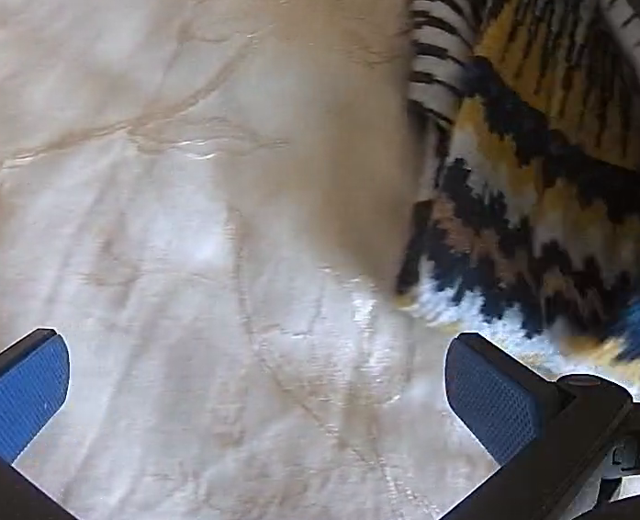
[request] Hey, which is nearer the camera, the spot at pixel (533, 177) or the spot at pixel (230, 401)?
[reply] the spot at pixel (230, 401)
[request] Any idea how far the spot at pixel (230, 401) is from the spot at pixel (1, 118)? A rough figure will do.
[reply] 0.11 m
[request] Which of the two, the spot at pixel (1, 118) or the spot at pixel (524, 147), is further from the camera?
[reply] the spot at pixel (524, 147)
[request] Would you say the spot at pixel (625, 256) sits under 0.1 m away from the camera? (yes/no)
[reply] no
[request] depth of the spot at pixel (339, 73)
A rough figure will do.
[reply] 0.24 m
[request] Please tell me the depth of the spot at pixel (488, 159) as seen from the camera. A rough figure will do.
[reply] 0.23 m
